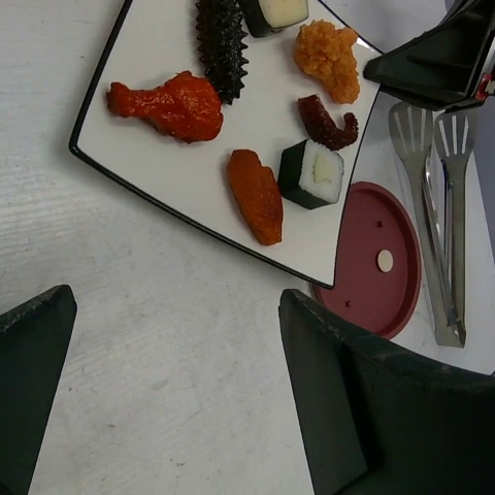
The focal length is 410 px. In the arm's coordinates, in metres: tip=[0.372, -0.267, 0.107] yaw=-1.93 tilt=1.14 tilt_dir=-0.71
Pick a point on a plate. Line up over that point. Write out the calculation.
Plate: pixel (177, 170)
Where the gripper would land: (80, 299)
Offset right in the image ≈ 0.051 m
Offset up in the image ≈ 0.079 m
Image right, in the arm's axes = (cos(yaw), sin(yaw)) = (cos(-1.93), sin(-1.93)) = (-0.352, -0.936)
Image up, in the arm's axes = (-sin(yaw), cos(yaw)) = (0.936, -0.352)
Move = offset right × image right + offset up × image up = 0.051 × (-0.352, -0.936) + 0.079 × (0.936, -0.352) = (0.056, -0.076) m
New position = tip + move = (0.372, -0.267) + (0.056, -0.076) = (0.428, -0.343) m
Length of the move = √(0.056² + (-0.076)²) = 0.094 m
Lined up before moving (within 0.02 m)? 0.094 ≥ 0.02, so no
